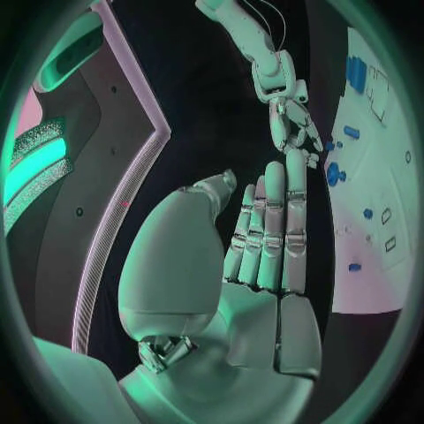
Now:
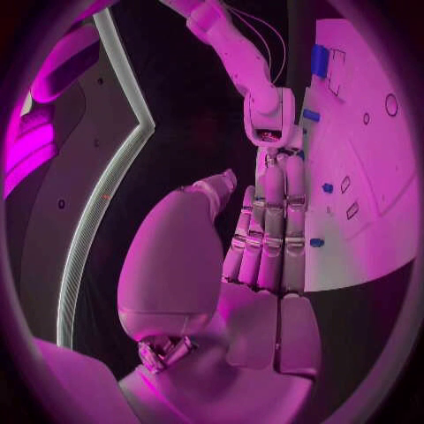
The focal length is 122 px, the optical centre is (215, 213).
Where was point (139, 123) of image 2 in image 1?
[155, 129]
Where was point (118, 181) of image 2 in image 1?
[136, 188]
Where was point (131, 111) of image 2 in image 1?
[146, 118]
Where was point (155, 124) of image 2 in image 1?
[170, 131]
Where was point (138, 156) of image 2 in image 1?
[155, 163]
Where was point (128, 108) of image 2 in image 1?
[143, 115]
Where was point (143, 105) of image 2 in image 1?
[158, 112]
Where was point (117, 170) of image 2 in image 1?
[134, 178]
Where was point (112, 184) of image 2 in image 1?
[130, 191]
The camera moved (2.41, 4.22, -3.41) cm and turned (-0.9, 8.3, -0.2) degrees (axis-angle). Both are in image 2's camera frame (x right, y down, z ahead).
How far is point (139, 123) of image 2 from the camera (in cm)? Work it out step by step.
Same point in image 1: (155, 129)
Lens distortion: too large to triangulate
Depth by eye ≈ 138.2 cm
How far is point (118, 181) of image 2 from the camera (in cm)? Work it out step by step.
Same point in image 1: (136, 188)
Lens distortion: too large to triangulate
Depth by eye ≈ 117.1 cm
